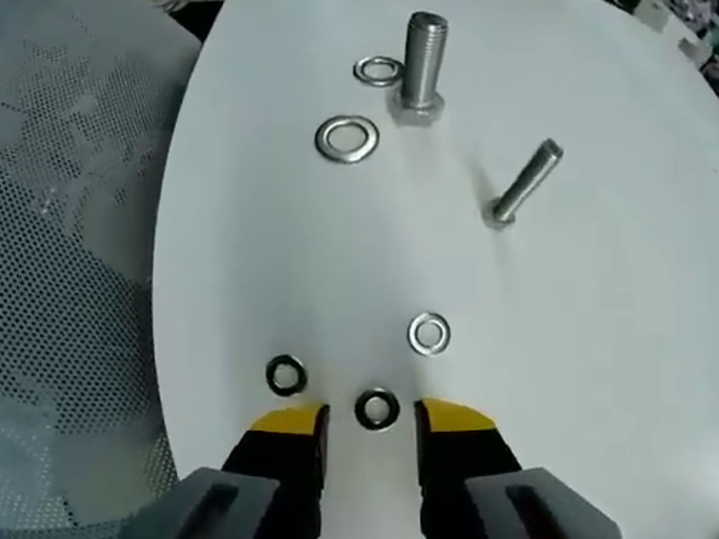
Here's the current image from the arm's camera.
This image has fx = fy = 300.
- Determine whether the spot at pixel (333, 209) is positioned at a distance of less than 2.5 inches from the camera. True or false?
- false
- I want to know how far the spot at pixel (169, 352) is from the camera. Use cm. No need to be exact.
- 13 centimetres
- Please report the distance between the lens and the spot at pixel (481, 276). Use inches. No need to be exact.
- 5 inches
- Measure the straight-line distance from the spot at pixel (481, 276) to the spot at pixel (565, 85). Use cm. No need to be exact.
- 21 centimetres
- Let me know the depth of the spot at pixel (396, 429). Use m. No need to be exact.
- 0.12 metres
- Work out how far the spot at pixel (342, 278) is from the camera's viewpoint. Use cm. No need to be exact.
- 14 centimetres
